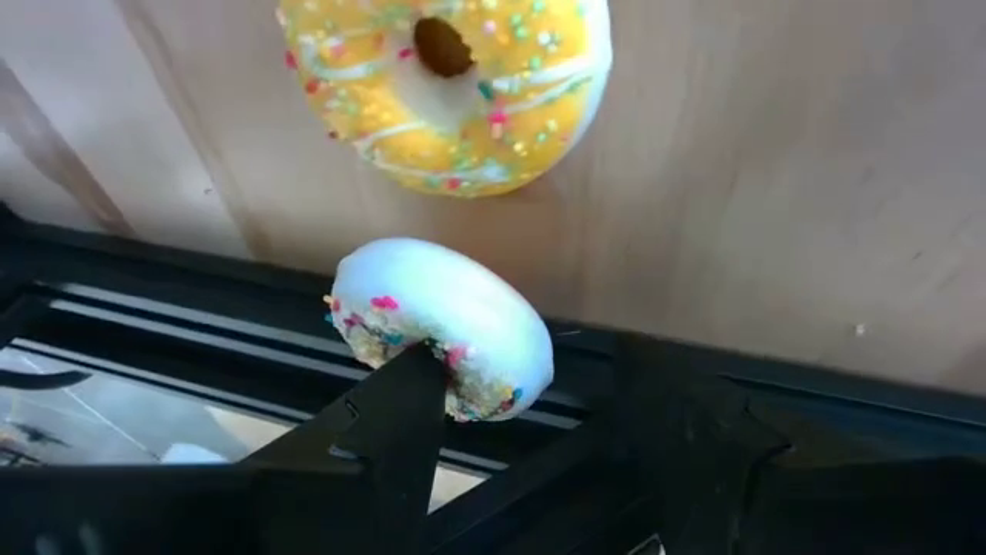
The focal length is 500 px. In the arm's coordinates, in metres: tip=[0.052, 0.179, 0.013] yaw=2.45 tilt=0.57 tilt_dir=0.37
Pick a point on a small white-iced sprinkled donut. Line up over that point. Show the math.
Small white-iced sprinkled donut: pixel (441, 327)
Spot straight below the gripper: (539, 362)
Gap right in the picture ≈ -0.019 m
Gap up in the picture ≈ 0.014 m
Picture right, in the arm's axes = (cos(yaw), sin(yaw)) = (cos(2.45), sin(2.45)) = (-0.770, 0.638)
Picture up, in the arm's axes = (-sin(yaw), cos(yaw)) = (-0.638, -0.770)
Move = gap right × picture right + gap up × picture up = -0.019 × (-0.770, 0.638) + 0.014 × (-0.638, -0.770) = (0.006, -0.023) m
New position = tip + move = (0.052, 0.179) + (0.006, -0.023) = (0.058, 0.156) m
Distance to move = √(0.006² + (-0.023)²) = 0.024 m
Lined up to begin with (within 0.02 m)? 0.024 ≥ 0.02, so no
